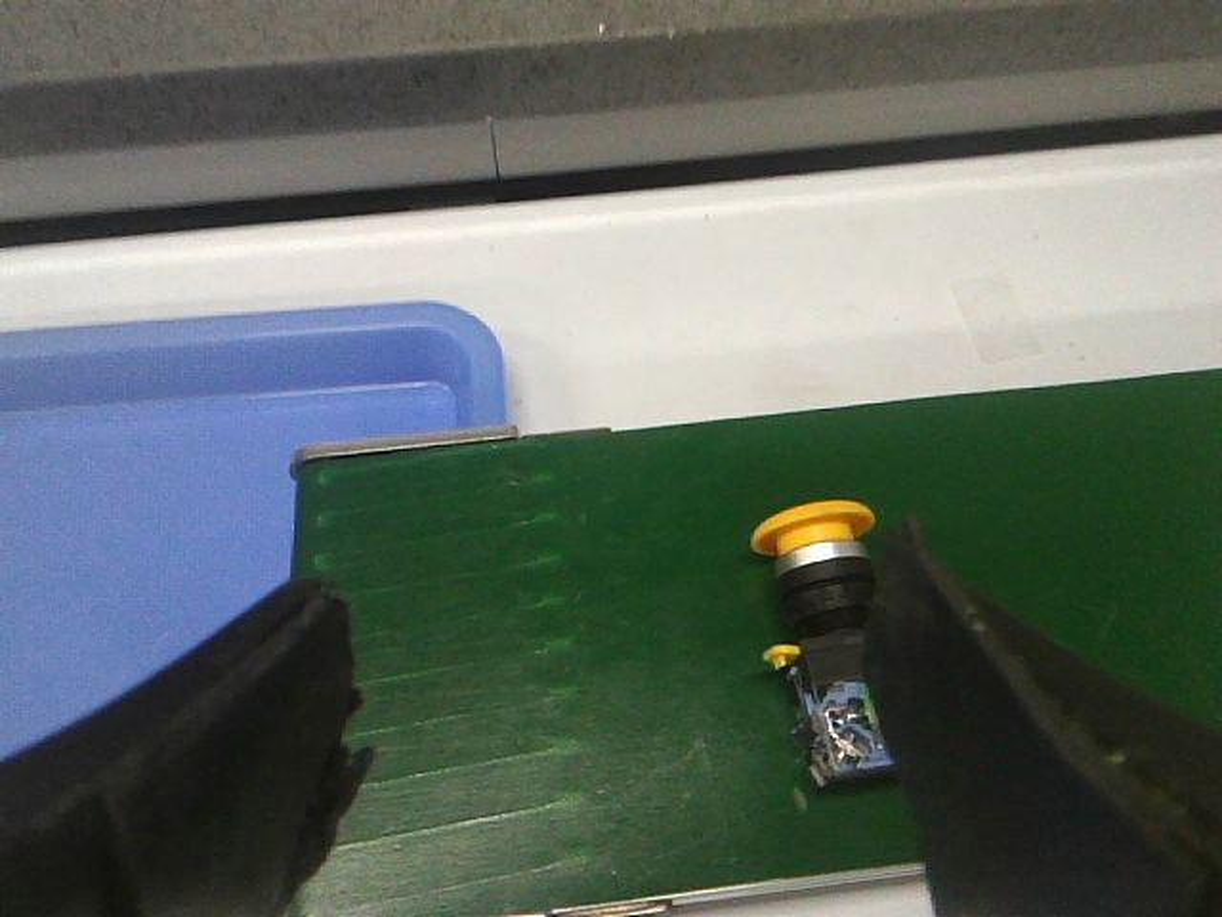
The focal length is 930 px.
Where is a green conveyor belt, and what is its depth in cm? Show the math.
Pixel: (575, 717)
Edge pixels: (738, 421), (782, 876)
Apparent size = sqrt((782 - 738)^2 + (876 - 421)^2) = 457 px
True size: about 14.4 cm
Depth = focal length * true size / apparent size = 930 * 14.4 / 457 = 29.3 cm
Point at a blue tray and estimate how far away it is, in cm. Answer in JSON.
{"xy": [149, 434], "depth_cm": 40.3}
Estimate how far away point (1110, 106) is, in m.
0.467
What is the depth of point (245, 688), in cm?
8.6
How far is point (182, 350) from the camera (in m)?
0.393
